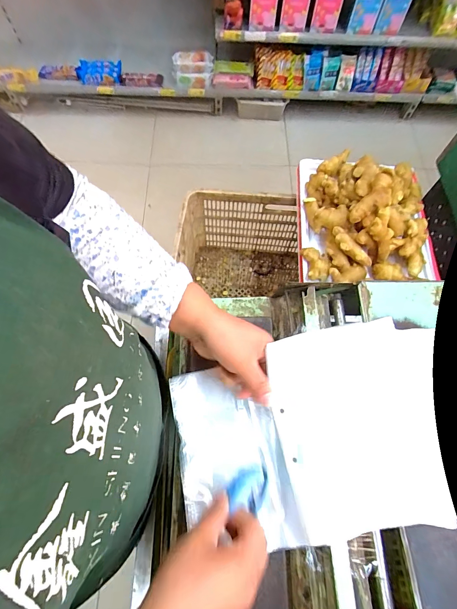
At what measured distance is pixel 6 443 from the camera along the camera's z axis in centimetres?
15.2

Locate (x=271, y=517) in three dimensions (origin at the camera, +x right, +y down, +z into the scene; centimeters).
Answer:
(5.2, 25.7, 37.8)

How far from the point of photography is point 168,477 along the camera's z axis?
427mm

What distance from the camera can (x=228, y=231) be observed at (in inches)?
43.48

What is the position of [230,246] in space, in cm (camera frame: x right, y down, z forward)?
(0.6, -21.9, 119.4)

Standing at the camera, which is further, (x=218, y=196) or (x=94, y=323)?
(x=218, y=196)

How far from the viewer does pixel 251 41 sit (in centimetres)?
146.8

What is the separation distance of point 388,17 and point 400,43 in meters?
0.163

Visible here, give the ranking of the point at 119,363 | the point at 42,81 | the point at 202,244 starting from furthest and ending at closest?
1. the point at 42,81
2. the point at 202,244
3. the point at 119,363

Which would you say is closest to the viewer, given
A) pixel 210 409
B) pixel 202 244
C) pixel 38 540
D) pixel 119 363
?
pixel 38 540

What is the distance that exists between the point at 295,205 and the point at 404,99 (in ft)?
4.126

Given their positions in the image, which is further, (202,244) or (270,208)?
(202,244)

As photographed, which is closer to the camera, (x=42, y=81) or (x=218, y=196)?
(x=218, y=196)

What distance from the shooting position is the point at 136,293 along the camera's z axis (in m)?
0.351

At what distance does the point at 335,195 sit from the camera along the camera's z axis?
2.571ft

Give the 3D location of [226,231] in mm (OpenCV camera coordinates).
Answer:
(-6, -257, 1106)

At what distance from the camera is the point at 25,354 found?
0.163m

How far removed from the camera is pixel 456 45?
1.386m

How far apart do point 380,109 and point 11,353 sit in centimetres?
211.2

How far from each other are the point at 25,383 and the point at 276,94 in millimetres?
1957

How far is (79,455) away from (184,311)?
7.30 inches

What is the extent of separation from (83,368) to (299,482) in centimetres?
28.7

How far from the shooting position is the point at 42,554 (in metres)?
0.164
